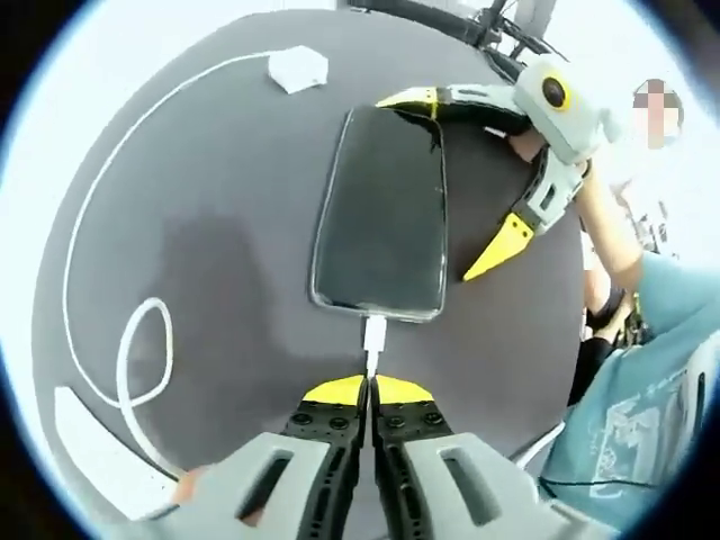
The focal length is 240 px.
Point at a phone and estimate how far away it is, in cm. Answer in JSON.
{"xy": [380, 242], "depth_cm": 13.8}
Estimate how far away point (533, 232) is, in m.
0.129
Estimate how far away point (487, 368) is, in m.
0.133
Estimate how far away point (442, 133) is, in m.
0.165
